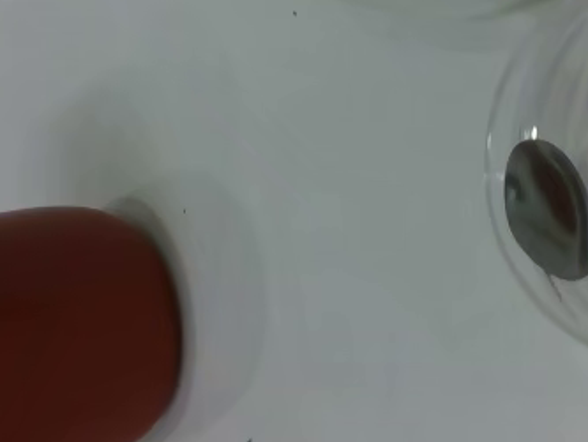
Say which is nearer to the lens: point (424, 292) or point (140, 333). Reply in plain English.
Between point (424, 292) and point (140, 333), the lens is nearest to point (424, 292).
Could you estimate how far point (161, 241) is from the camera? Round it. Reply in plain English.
The estimated depth of point (161, 241) from the camera is 39 cm.
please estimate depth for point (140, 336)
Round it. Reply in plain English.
Looking through the camera, point (140, 336) is about 36 cm away.
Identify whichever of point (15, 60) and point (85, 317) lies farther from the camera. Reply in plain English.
Checking point (15, 60) against point (85, 317), the farther from the camera turns out to be point (15, 60).
